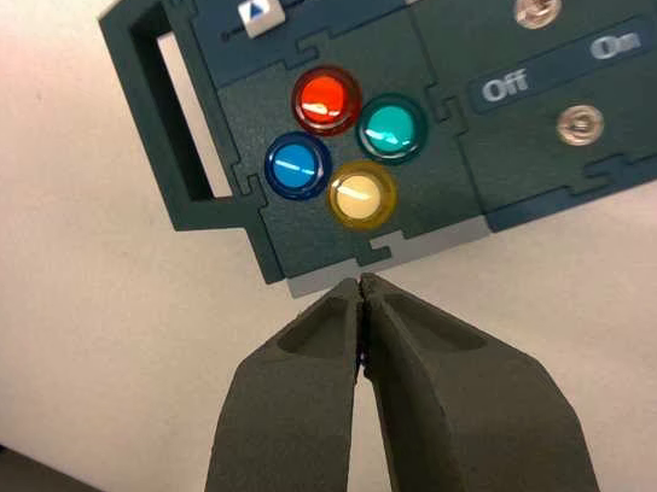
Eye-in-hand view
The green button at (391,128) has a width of 3.1 cm.
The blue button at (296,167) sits 23.7 cm from the camera.
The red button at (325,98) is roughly 3.2 cm across.
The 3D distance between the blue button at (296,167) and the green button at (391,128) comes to 4.7 cm.
